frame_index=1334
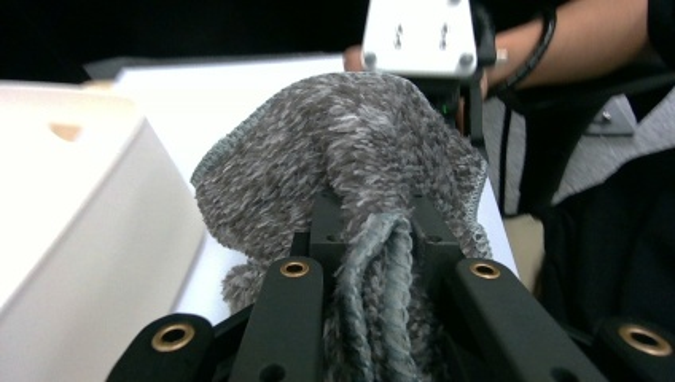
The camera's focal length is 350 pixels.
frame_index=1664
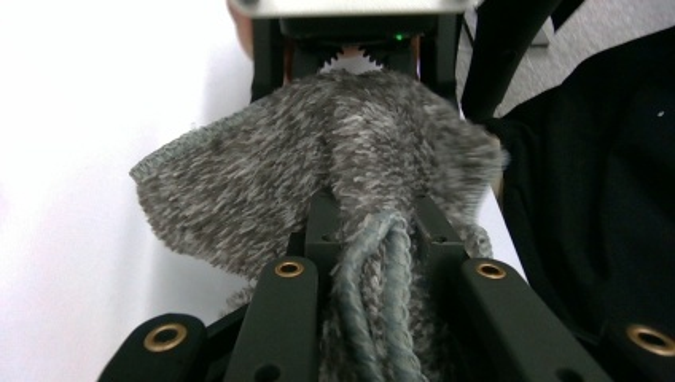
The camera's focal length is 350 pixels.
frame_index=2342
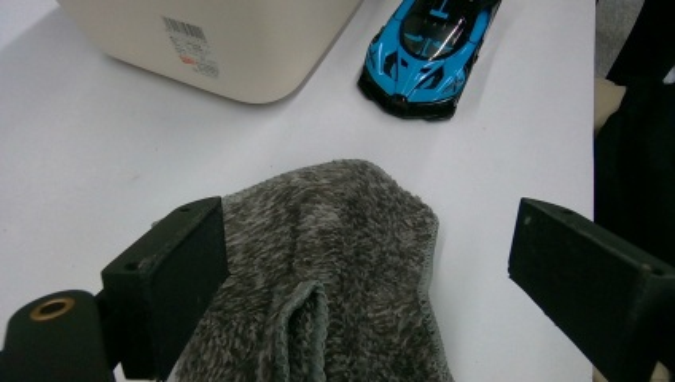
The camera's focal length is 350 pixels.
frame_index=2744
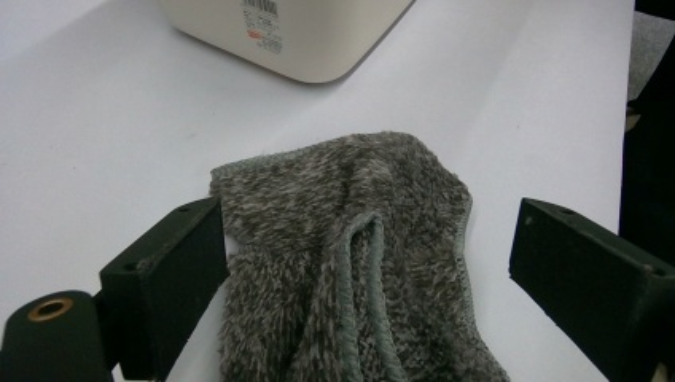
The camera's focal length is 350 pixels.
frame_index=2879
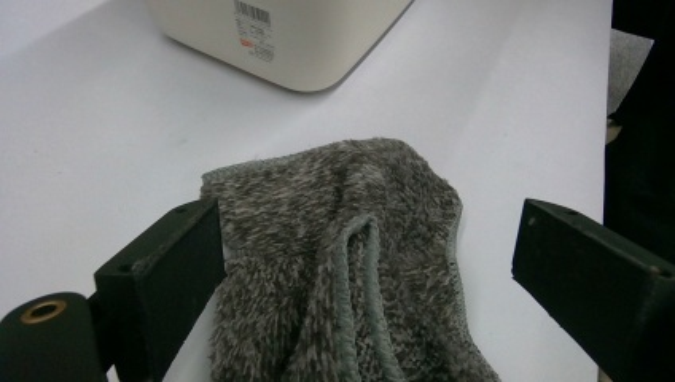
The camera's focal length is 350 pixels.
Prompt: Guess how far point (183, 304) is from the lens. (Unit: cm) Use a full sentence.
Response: In this image, the depth of point (183, 304) is roughly 7.5 cm.

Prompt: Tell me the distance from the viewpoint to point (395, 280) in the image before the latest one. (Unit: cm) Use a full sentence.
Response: By my estimate, point (395, 280) in the image before the latest one is 11.2 cm from the camera.

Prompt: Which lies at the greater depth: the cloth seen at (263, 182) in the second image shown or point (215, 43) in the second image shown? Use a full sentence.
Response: Between point (215, 43) in the second image shown and the cloth seen at (263, 182) in the second image shown, the one that lies farther from the camera is point (215, 43) in the second image shown.

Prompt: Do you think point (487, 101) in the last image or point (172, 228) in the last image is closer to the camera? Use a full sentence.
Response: When point (487, 101) in the last image and point (172, 228) in the last image are compared by distance to the camera, the closer is point (172, 228) in the last image.

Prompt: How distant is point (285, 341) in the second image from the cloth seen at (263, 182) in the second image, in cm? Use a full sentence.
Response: The segment joining the cloth seen at (263, 182) in the second image and point (285, 341) in the second image has a length of 5.9 cm.

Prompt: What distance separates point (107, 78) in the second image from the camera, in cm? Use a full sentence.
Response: Seen from the camera, point (107, 78) in the second image lies at a depth of 23.3 cm.

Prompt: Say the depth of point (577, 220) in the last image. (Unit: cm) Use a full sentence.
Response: The z-distance from the camera to point (577, 220) in the last image is 8.1 cm.

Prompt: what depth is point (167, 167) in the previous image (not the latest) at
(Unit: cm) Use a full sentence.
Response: The range from the camera to point (167, 167) in the previous image (not the latest) is 21.0 cm.

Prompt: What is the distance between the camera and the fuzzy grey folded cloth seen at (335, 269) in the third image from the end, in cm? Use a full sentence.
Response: The fuzzy grey folded cloth seen at (335, 269) in the third image from the end sits 12.1 cm from the camera.

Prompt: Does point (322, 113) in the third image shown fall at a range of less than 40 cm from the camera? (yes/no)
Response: Yes.

